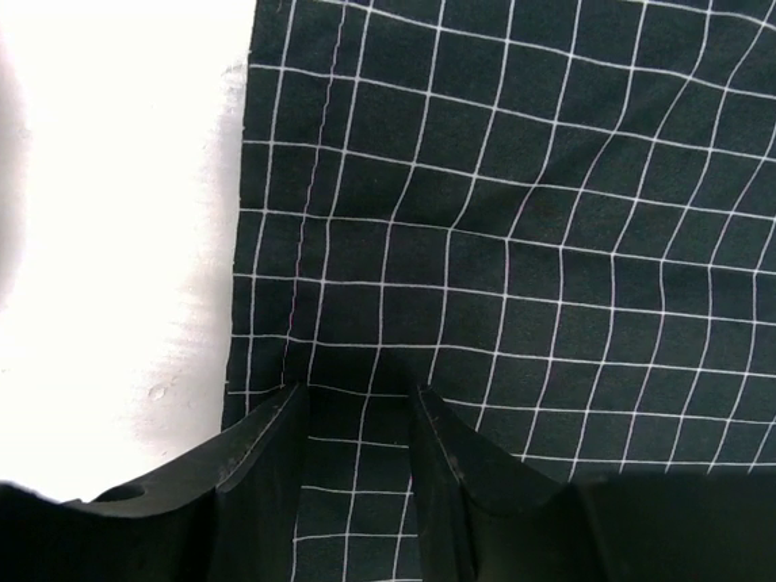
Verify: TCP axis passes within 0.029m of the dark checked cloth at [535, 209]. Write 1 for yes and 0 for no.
0
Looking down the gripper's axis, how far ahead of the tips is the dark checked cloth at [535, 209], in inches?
1.4in.
